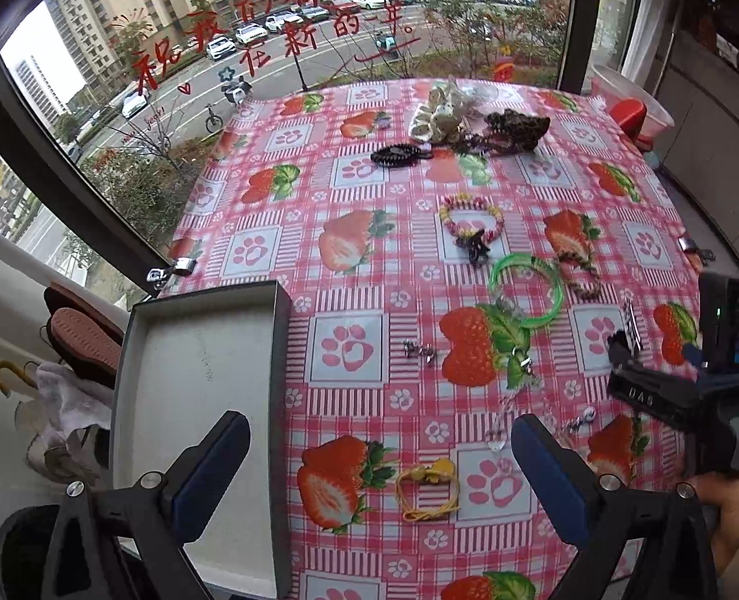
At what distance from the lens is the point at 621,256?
280mm

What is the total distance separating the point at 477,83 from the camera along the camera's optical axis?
1.364ft

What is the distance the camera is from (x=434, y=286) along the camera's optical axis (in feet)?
0.97

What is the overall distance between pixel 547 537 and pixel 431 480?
0.12 m

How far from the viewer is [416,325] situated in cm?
28.2

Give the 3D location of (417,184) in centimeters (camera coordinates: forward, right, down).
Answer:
(36.5, 5.8, -14.4)

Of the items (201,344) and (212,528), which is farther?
(201,344)

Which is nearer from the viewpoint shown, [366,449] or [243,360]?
[366,449]

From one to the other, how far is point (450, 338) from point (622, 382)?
0.15 m

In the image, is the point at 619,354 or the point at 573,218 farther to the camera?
the point at 573,218

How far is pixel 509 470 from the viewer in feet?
0.69

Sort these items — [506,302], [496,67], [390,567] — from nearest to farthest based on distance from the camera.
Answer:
[390,567]
[506,302]
[496,67]

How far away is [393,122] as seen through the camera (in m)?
0.44

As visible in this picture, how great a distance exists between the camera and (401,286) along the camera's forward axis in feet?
0.99

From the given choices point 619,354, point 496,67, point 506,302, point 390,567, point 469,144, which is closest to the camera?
point 390,567

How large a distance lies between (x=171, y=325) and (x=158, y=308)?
26mm

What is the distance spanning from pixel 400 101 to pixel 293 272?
15.03 inches

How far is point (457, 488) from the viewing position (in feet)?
0.68

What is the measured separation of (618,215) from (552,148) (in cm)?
14.7

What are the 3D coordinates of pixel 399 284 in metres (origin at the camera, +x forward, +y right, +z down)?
(0.304, 0.029, -0.015)

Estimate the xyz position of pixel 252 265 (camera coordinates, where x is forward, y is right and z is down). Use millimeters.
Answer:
(345, -136, -41)

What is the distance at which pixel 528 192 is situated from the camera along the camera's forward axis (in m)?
0.34

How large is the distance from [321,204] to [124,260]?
631 millimetres
